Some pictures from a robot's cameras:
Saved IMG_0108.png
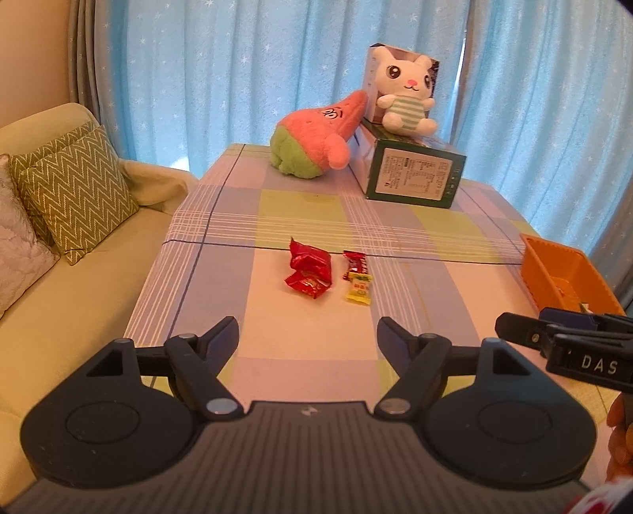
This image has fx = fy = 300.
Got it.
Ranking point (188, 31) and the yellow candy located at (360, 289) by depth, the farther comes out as point (188, 31).
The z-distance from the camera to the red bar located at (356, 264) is 39.1 cm.
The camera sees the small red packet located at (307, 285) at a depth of 34.7 cm.
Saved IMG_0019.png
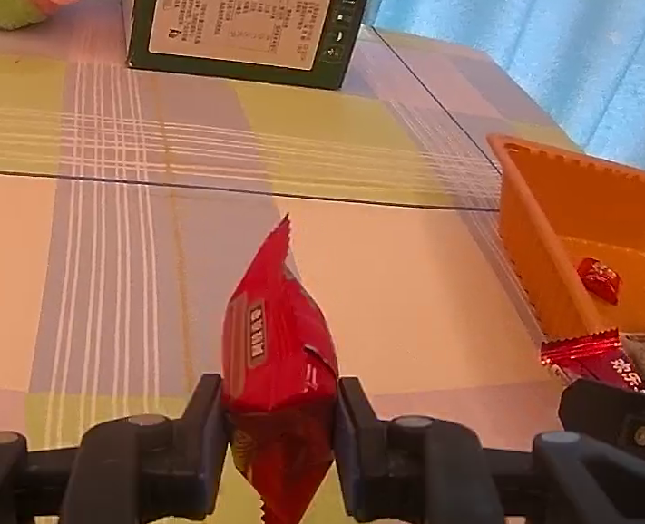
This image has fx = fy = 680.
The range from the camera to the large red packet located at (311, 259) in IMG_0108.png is 36.5 cm.
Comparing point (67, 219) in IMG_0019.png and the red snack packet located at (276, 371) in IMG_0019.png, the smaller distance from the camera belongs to the red snack packet located at (276, 371) in IMG_0019.png.
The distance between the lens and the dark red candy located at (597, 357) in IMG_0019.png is 22.0 cm.
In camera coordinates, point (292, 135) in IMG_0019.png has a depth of 54.0 cm.
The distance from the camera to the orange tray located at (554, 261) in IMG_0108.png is 43.8 cm.
